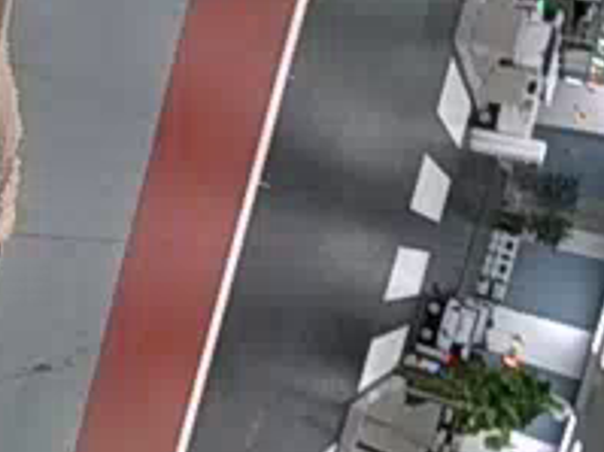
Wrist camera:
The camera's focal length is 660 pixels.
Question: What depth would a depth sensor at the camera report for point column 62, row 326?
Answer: 1.98 m

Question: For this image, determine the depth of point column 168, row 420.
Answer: 2.87 m

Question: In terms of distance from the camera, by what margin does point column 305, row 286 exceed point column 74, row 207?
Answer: 2.27 m

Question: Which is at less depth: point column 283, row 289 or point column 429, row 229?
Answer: Point column 283, row 289

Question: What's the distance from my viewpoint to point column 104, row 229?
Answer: 2.08 m

